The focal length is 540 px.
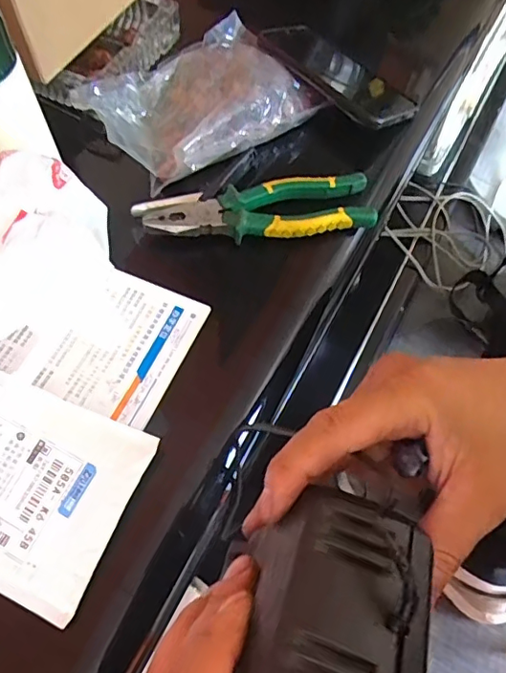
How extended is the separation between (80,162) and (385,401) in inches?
18.71

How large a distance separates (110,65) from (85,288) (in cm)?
24.1

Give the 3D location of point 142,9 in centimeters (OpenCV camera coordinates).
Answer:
(-11.6, -34.3, 57.2)

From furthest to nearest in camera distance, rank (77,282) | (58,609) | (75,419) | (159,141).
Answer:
(159,141)
(77,282)
(75,419)
(58,609)

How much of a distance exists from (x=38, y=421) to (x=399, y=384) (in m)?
0.25

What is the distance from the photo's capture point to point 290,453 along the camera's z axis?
216mm

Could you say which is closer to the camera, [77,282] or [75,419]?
[75,419]

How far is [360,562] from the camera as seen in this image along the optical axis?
0.19 m

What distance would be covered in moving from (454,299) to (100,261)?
24.73 inches

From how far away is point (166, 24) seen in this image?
0.58 meters

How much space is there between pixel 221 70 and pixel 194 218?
0.15m

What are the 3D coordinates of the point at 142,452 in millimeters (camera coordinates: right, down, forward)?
(-75, 79, 360)

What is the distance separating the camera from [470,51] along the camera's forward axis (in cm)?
89.6

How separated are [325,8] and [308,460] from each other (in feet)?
1.98

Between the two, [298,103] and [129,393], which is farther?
[298,103]

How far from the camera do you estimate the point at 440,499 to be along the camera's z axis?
0.744 feet

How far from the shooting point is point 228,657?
17.3 cm

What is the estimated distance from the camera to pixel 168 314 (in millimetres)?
426

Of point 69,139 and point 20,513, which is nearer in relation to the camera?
point 20,513

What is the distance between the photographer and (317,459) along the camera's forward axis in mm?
213

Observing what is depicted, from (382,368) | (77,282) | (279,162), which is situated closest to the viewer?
(382,368)

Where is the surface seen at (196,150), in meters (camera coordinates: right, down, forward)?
(-0.047, -0.155, 0.454)

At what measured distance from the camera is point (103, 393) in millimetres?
395
